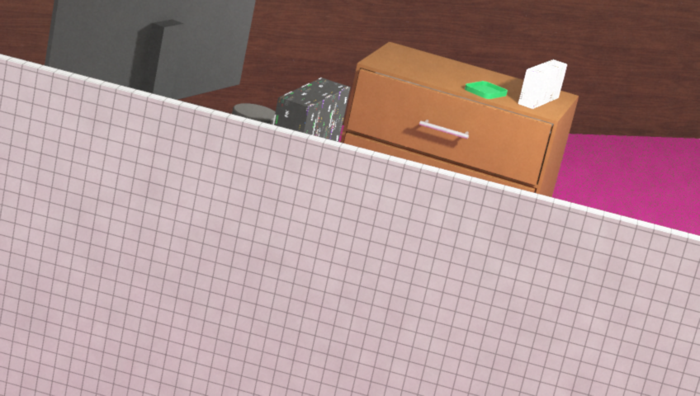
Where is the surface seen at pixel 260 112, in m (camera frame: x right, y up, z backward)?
(-0.159, 0.151, -2.988)

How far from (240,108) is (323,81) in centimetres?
15.8

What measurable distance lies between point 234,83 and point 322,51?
3.263 m

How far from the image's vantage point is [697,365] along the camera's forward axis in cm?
238.8

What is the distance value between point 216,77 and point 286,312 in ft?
2.300

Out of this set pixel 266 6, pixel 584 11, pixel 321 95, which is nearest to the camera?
pixel 321 95

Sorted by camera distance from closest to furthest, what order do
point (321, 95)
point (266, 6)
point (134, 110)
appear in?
point (134, 110) → point (321, 95) → point (266, 6)

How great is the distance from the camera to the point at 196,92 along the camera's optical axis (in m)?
3.008

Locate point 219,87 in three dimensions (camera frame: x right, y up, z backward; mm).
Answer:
(-236, 202, -3070)

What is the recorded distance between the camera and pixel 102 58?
2734 millimetres

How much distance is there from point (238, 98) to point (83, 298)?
12.364 feet

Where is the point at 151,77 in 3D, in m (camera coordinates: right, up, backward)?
(-0.334, 0.203, -2.839)

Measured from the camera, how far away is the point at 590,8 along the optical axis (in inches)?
269.51

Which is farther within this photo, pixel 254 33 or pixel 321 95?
pixel 254 33

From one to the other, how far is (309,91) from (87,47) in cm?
39.9

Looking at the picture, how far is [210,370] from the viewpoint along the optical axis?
8.320 feet

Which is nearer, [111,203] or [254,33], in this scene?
[111,203]

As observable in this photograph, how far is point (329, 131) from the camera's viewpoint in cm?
292.6

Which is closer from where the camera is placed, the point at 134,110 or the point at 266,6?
the point at 134,110

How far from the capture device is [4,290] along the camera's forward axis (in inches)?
100.80

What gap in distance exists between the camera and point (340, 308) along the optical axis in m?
2.465

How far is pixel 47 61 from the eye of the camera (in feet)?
8.596

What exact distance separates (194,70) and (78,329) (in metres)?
0.613
